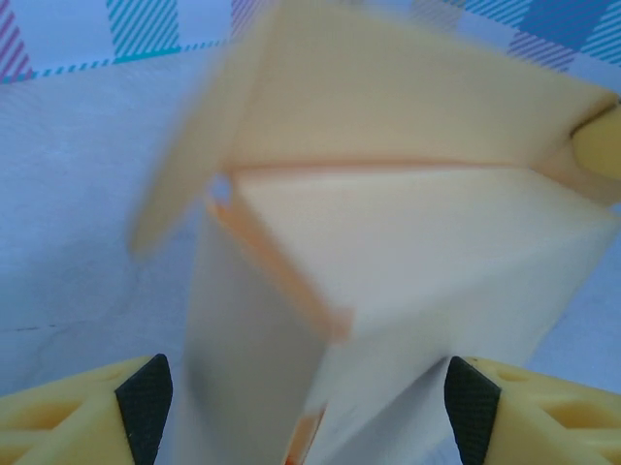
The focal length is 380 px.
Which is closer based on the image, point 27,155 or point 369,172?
point 369,172

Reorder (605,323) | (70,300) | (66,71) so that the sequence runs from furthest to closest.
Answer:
(66,71) > (605,323) > (70,300)

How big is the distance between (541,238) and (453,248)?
0.04 m

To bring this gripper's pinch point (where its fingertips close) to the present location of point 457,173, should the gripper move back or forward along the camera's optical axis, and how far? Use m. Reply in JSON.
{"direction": "forward", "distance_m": 0.028}

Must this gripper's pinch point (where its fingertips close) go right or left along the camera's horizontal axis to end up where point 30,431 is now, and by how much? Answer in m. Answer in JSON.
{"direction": "left", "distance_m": 0.043}

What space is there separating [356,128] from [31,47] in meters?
0.42

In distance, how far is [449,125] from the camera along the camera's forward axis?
104mm

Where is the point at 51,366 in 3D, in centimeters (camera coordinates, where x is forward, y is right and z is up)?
(17.8, -11.9, -6.3)

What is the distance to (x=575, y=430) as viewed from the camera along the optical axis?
0.06m

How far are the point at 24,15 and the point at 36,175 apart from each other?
19.6 cm

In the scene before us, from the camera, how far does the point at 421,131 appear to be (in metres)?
0.10

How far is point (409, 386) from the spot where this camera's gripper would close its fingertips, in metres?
0.03

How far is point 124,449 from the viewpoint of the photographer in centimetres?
7.2

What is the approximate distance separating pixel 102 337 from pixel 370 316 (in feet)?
0.58

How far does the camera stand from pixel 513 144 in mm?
131

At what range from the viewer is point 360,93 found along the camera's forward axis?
3.12 inches

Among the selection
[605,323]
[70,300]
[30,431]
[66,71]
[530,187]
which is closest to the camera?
[30,431]

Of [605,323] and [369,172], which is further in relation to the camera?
[605,323]

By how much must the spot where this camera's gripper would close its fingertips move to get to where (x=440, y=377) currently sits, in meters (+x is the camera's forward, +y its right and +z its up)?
(0.017, 0.038, -0.006)

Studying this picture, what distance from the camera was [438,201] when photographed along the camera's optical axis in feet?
0.34

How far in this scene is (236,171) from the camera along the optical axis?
3.09 inches

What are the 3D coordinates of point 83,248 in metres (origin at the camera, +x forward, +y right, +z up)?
(0.229, -0.134, -0.009)

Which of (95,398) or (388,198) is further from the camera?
(388,198)

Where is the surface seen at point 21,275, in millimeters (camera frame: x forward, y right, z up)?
(209, -157, -23)

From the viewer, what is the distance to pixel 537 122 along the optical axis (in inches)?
4.98

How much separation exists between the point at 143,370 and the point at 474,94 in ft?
0.34
